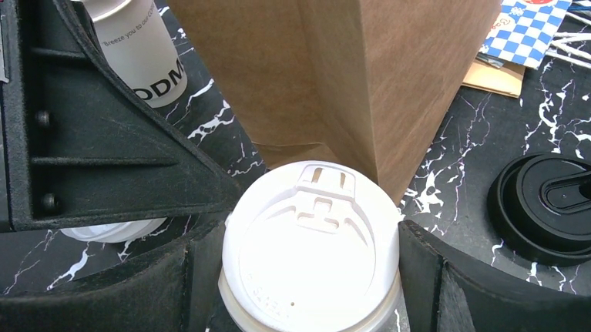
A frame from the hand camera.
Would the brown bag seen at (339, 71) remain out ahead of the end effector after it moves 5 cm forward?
nope
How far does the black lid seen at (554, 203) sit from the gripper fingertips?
It's 7.7 in.
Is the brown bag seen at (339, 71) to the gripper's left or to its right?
Easy: right.
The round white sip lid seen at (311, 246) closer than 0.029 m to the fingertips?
yep
